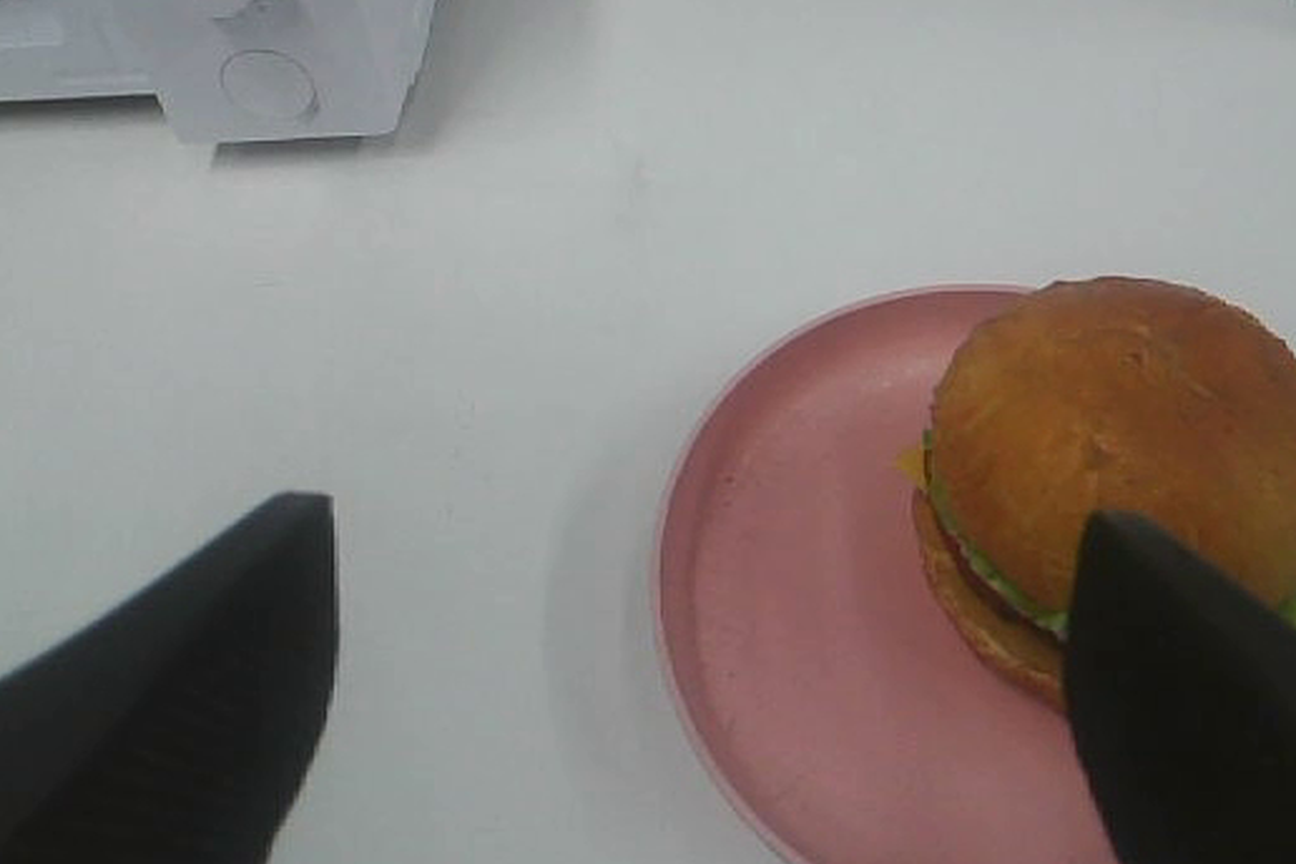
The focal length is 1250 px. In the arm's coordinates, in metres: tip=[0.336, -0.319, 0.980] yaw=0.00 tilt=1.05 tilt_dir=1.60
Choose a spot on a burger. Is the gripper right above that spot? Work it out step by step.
Burger: pixel (1131, 473)
Spot straight below the gripper: below the picture
Error right in the picture: about 0.095 m
Error up in the picture: about 0.098 m
Picture right, in the arm's axes = (cos(yaw), sin(yaw)) = (cos(0.00), sin(0.00)) = (1.000, 0.000)
Picture up, in the arm's axes = (-sin(yaw), cos(yaw)) = (0.000, 1.000)
Move = error right * picture right + error up * picture up = 0.095 * (1.000, 0.000) + 0.098 * (0.000, 1.000) = (0.095, 0.098) m
New position = tip + move = (0.336, -0.319) + (0.095, 0.098) = (0.431, -0.221) m
Distance to move = sqrt(0.095^2 + 0.098^2) = 0.136 m
Lined up (within 0.02 m)? 0.136 >= 0.02, so no
